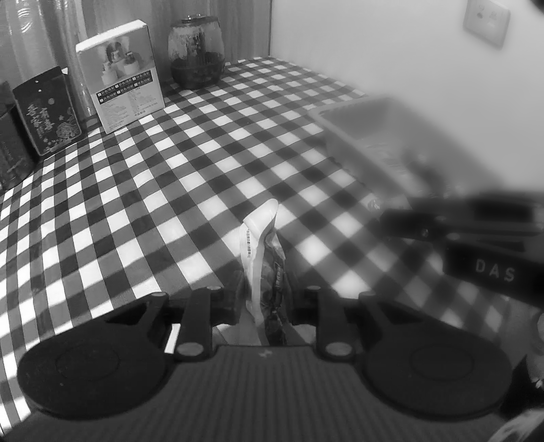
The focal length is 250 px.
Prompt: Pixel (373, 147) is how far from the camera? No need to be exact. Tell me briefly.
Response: It's about 338 millimeters away.

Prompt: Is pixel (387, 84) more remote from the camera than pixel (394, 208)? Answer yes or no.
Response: Yes

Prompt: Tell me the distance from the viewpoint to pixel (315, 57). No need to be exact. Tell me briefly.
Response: It's 566 millimeters away.

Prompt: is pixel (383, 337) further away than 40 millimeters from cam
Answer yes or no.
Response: Yes

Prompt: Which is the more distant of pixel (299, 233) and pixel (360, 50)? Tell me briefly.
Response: Pixel (360, 50), it's more distant.

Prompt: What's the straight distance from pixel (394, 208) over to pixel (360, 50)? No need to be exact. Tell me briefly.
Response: It's about 495 millimeters.

